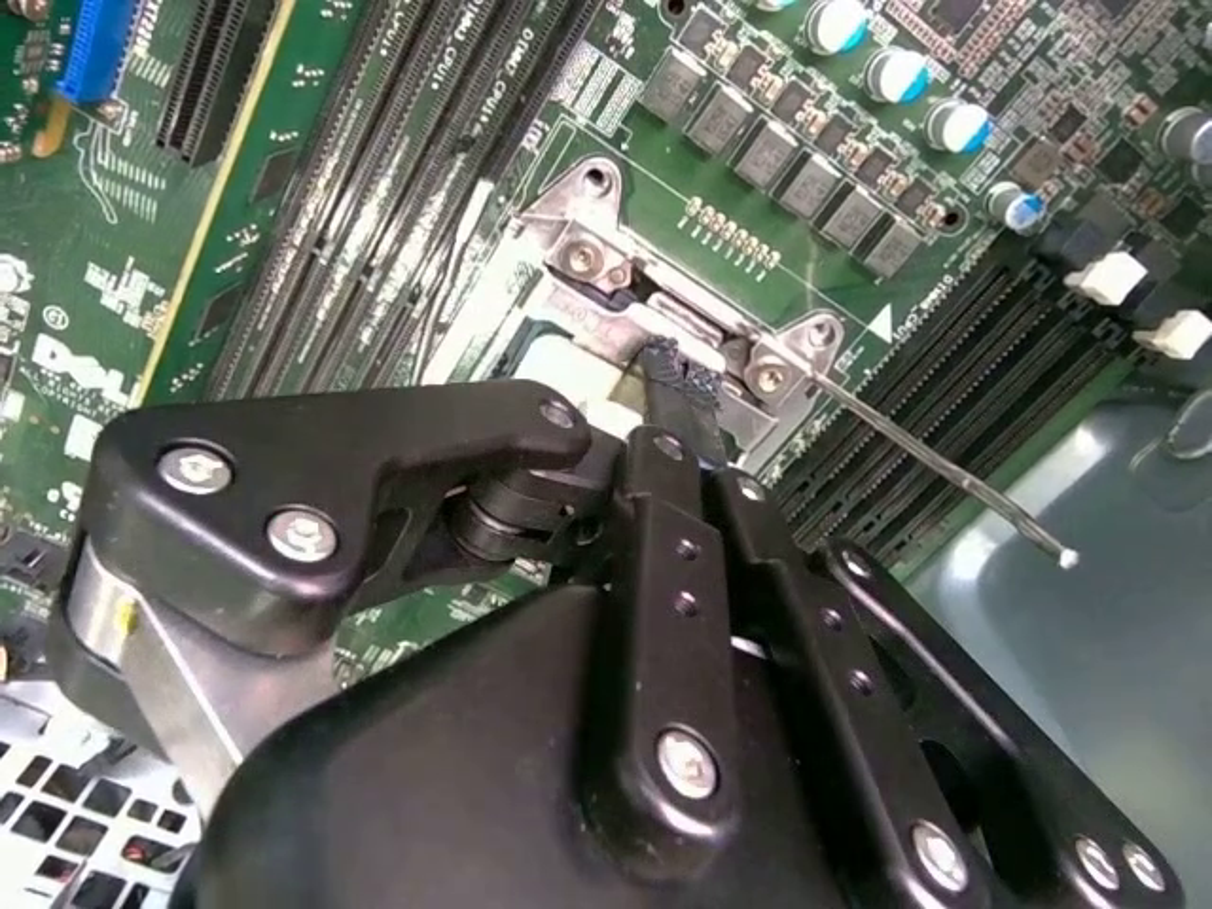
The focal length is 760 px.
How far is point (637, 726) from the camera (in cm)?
6.3
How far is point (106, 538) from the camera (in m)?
0.068
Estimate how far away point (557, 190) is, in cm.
14.3
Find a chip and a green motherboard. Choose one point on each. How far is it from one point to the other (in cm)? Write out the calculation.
Chip: at (712, 131), depth ≈ 13.1 cm
Green motherboard: at (271, 197), depth ≈ 13.4 cm
Offset across the image ≈ 7.9 cm
Depth offset = 13.4 − 13.1 = 0.3 cm
Distance = √(offset across the image² + depth offset²) = √(7.9² + 0.3²) = 7.9 cm
